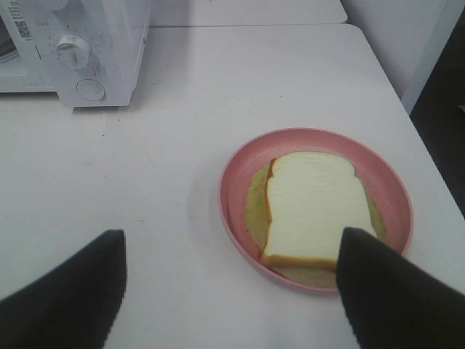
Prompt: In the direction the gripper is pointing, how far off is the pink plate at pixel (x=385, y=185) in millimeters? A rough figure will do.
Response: 276 mm

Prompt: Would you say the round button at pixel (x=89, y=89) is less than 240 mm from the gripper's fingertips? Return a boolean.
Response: false

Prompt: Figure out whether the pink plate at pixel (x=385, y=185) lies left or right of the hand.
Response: right

